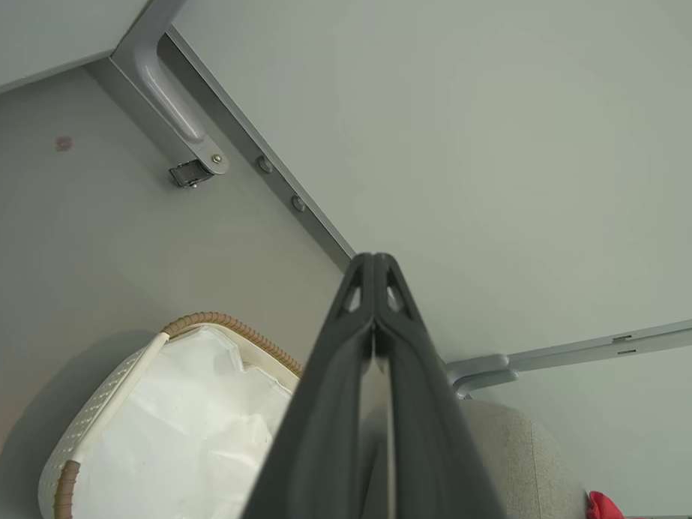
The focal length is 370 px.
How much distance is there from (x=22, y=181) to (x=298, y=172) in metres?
0.389

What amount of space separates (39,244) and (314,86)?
0.415 metres

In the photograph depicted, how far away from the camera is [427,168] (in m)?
0.596

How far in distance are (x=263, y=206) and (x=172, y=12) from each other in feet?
1.139

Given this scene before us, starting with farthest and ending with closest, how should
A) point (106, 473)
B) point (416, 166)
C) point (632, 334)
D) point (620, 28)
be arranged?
1. point (632, 334)
2. point (416, 166)
3. point (620, 28)
4. point (106, 473)

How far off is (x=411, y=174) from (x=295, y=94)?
0.229m

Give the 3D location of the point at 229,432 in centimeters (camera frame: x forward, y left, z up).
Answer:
(46.6, 14.3, -21.5)

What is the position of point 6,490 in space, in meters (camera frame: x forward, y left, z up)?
(0.335, 0.313, -0.214)

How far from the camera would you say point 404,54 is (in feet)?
1.613

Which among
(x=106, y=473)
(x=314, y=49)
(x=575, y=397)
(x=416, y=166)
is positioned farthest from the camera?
(x=575, y=397)

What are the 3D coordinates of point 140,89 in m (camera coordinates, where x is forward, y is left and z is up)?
(0.484, 0.274, 0.228)

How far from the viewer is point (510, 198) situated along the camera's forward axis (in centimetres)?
59.1

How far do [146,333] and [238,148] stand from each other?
0.383 meters

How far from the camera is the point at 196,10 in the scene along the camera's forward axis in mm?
527

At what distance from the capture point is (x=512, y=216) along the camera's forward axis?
61.3 centimetres

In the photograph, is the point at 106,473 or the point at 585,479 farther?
the point at 585,479

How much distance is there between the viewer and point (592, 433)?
3.166ft

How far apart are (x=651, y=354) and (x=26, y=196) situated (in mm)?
1096

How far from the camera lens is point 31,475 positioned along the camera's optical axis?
0.352 meters

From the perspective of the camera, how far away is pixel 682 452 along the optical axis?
3.021ft

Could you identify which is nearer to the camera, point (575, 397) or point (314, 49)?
point (314, 49)

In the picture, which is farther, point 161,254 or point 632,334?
point 632,334

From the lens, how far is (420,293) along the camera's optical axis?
79.0 centimetres
